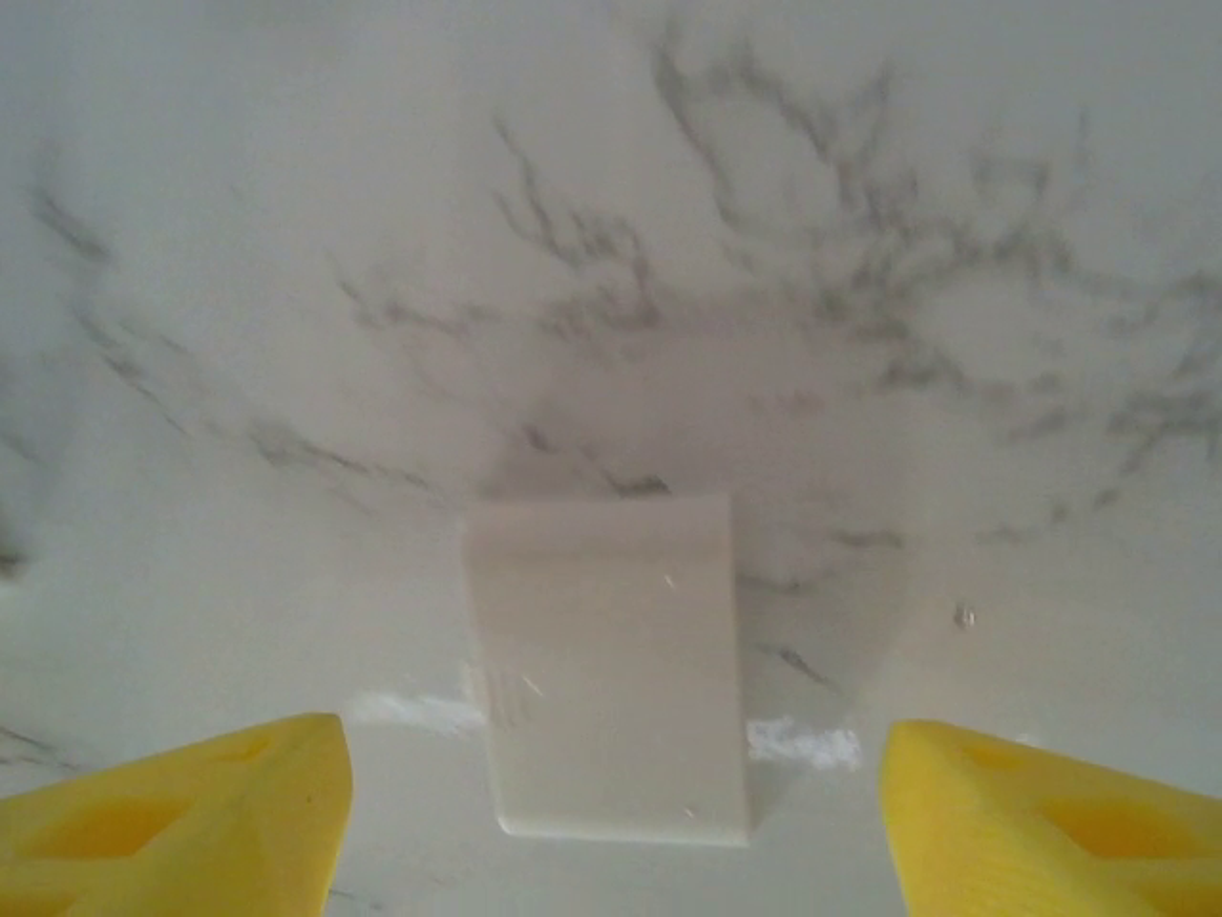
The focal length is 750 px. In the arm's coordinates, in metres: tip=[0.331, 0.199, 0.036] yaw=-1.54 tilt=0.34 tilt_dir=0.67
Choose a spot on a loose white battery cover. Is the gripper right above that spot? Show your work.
Loose white battery cover: at (611, 660)
Where the gripper would land: (637, 699)
Offset right in the image ≈ -0.004 m
Offset up in the image ≈ 0.005 m
Image right, in the arm's axes = (cos(yaw), sin(yaw)) = (cos(-1.54), sin(-1.54)) = (0.031, -1.000)
Image up, in the arm's axes = (-sin(yaw), cos(yaw)) = (1.000, 0.031)
Move = offset right × image right + offset up × image up = -0.004 × (0.031, -1.000) + 0.005 × (1.000, 0.031) = (0.005, 0.004) m
Goal = tip + move = (0.331, 0.199) + (0.005, 0.004) = (0.336, 0.203) m
Length of the move = √(0.005² + 0.004²) = 0.006 m
Lined up (within 0.02 m)? 0.006 < 0.02, so yes
